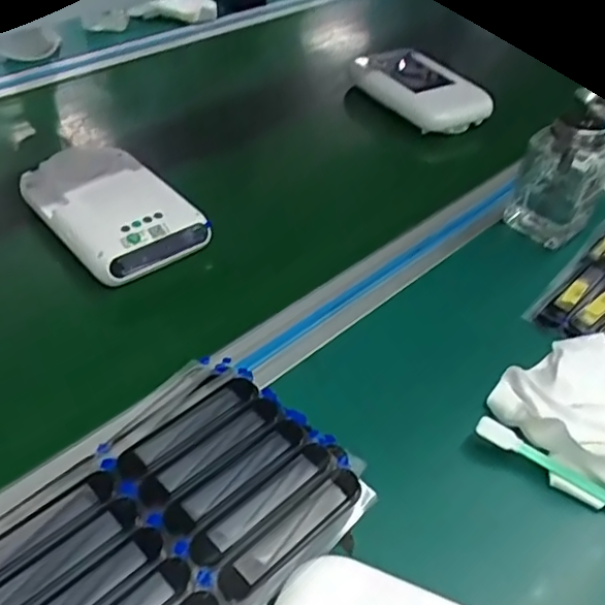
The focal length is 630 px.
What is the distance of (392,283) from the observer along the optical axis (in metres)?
0.446

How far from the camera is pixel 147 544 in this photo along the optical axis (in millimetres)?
272

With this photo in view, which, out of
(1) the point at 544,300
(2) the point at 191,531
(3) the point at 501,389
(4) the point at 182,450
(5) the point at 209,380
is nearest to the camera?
(2) the point at 191,531

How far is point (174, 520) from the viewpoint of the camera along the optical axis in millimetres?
282

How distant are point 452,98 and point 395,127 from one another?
60mm

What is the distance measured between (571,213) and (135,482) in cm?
36.5

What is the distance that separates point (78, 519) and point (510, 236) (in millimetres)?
382

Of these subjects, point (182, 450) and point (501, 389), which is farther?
point (501, 389)

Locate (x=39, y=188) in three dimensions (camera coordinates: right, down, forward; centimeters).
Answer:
(-20.2, -8.8, 48.1)

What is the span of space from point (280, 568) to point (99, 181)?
1.062 ft

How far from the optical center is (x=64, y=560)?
0.884 feet

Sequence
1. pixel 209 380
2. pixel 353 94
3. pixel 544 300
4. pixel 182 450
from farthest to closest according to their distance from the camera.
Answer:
pixel 353 94 → pixel 544 300 → pixel 209 380 → pixel 182 450

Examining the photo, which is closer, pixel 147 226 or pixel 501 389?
pixel 501 389

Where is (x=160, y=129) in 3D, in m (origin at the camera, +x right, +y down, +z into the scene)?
(-0.229, -0.279, 1.011)

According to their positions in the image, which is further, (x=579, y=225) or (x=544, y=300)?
(x=579, y=225)

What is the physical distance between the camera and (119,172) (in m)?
0.490

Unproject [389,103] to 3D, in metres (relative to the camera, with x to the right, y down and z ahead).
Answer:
(0.087, -0.198, 0.625)

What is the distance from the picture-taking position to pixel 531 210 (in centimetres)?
49.2

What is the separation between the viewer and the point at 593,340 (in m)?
0.394

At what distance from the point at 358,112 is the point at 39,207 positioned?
348 millimetres

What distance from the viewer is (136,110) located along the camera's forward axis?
3.407ft

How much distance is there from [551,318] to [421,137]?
25.3 cm

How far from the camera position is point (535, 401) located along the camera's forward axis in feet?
1.199
